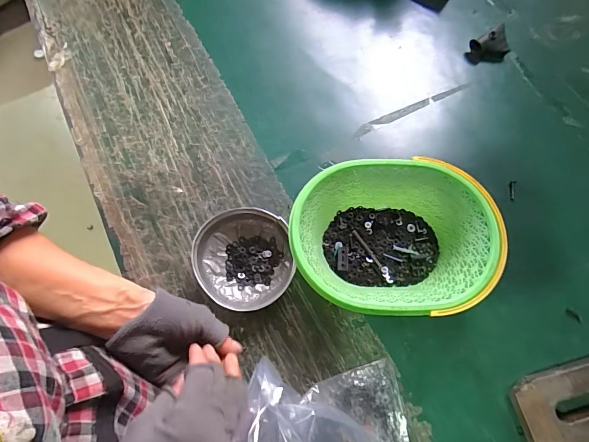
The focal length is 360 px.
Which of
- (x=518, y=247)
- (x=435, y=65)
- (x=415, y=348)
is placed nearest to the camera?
(x=415, y=348)

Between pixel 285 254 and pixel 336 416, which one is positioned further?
pixel 285 254

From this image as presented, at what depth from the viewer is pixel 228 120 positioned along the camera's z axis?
24.31 inches

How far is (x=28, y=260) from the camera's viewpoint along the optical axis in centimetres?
32.4

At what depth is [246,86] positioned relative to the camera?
0.66 meters

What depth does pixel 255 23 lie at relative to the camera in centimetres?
69.1

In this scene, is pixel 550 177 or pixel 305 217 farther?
pixel 550 177

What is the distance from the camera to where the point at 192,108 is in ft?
2.05

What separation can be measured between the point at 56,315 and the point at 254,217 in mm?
267

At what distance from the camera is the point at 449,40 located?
672 millimetres

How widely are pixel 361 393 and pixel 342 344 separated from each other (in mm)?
65

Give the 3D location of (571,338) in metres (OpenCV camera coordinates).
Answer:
(0.382, 0.162, 0.498)

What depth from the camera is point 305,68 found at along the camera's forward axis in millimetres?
663

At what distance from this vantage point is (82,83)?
2.108 feet

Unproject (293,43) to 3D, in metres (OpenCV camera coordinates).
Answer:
(-0.001, -0.334, 0.681)

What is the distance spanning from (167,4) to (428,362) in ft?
2.57

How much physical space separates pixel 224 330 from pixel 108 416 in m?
0.12

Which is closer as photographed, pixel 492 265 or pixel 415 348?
pixel 492 265

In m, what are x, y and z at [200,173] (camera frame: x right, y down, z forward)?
(-0.153, -0.076, 0.585)

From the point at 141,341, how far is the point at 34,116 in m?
1.69

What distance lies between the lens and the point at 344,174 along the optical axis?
50.3cm

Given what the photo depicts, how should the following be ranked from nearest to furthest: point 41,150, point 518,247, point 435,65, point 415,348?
point 415,348 → point 518,247 → point 435,65 → point 41,150

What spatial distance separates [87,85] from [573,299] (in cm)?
85.5
